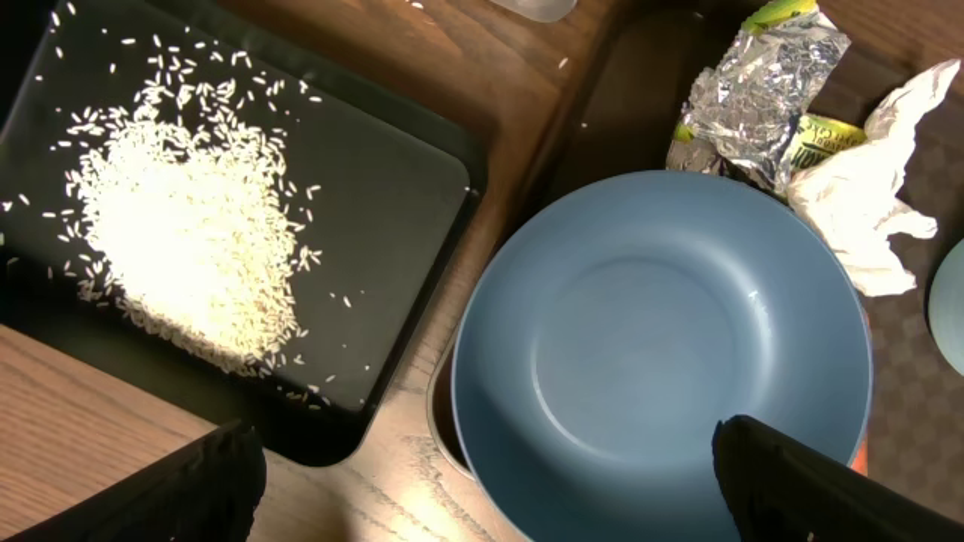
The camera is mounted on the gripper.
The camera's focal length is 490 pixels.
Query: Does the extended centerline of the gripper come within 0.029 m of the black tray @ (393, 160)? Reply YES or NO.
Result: NO
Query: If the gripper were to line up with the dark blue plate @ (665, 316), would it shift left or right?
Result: Hmm, right.
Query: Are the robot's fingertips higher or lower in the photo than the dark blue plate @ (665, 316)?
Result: In the photo, the robot's fingertips appear lower than the dark blue plate @ (665, 316).
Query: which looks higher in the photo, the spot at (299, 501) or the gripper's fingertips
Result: The gripper's fingertips are higher in the photo.
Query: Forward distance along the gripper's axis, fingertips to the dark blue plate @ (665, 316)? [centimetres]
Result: Roughly 16.7 cm.
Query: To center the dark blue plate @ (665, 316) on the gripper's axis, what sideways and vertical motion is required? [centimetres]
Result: It's 10.2 cm to the right and 7.2 cm down in the gripper's frame.
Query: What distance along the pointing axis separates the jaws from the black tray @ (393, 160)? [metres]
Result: Something like 0.200 m.
